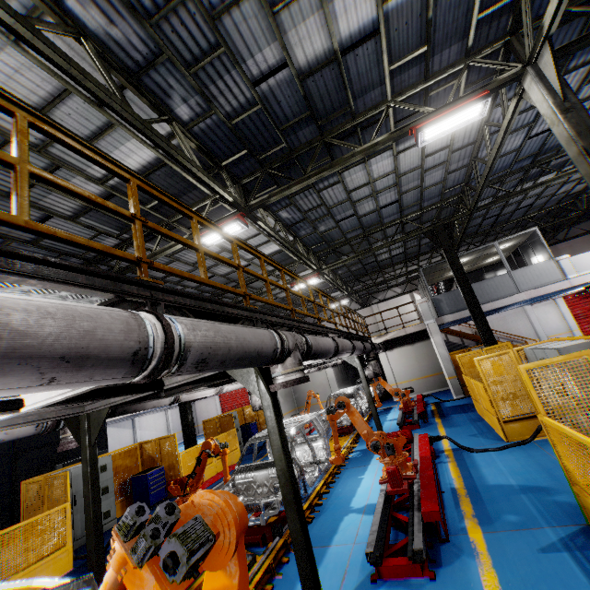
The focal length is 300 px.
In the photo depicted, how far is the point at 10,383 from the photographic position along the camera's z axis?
132 centimetres

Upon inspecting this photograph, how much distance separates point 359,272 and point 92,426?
18.7 meters

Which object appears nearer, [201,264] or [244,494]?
[201,264]

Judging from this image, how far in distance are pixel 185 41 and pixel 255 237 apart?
7739 millimetres

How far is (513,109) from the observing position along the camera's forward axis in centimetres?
761

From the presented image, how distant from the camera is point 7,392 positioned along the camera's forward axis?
1.36m

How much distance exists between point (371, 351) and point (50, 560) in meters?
11.3

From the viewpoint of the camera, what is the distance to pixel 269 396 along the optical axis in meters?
4.27

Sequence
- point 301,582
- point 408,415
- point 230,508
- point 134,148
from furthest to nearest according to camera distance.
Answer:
point 408,415 → point 134,148 → point 301,582 → point 230,508

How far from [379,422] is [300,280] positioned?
669cm

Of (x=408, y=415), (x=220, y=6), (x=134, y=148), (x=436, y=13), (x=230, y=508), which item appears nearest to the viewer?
(x=230, y=508)

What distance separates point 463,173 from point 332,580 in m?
13.8

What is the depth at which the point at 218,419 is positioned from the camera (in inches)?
615

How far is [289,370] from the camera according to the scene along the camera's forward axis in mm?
4137

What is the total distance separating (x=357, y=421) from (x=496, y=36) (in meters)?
9.69

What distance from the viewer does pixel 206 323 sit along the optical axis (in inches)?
105

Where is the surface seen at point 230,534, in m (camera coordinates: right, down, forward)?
(-0.38, 1.38, 1.70)

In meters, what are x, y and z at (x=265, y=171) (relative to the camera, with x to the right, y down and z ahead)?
(-0.87, -3.70, 8.86)

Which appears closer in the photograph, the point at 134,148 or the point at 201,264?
the point at 201,264

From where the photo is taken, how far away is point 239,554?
1770 mm

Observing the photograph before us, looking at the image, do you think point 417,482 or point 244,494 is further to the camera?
point 244,494

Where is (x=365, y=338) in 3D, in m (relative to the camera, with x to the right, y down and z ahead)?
(3.67, 2.28, 15.34)

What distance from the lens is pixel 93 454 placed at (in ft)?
18.0
